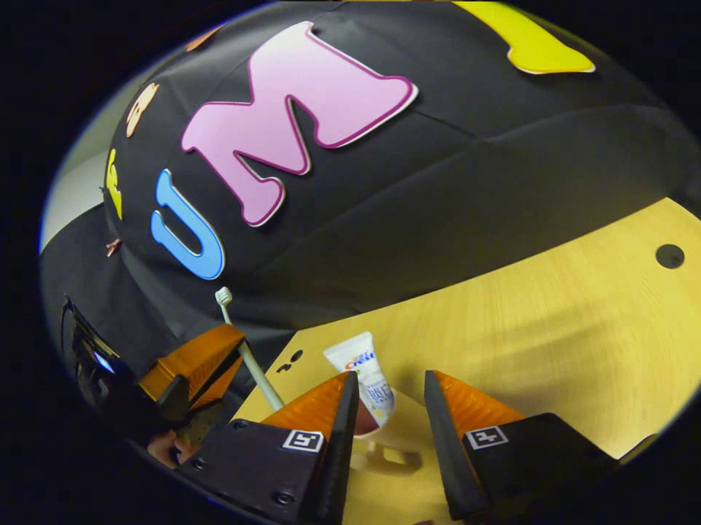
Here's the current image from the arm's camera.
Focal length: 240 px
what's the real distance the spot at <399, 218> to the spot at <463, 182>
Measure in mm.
Roughly 107 millimetres.

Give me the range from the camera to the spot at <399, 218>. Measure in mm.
Roughly 320 millimetres.

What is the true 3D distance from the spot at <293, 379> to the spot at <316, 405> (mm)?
Roughly 484 millimetres.

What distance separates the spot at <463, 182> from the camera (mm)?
Roughly 253 millimetres.

